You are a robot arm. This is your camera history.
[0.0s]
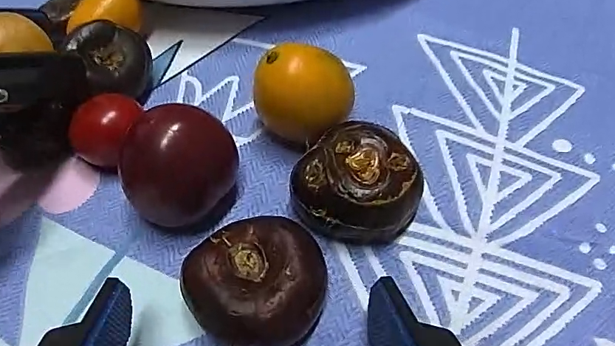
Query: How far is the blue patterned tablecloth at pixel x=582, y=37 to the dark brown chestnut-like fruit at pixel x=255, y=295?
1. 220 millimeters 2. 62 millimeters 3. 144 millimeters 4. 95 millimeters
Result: 1.
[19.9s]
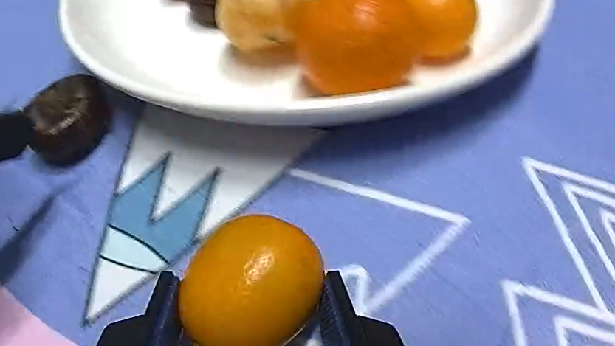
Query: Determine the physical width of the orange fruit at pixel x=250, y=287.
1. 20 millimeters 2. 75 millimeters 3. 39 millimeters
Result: 3.
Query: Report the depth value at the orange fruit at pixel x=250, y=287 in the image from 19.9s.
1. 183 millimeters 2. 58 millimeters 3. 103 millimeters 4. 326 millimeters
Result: 3.
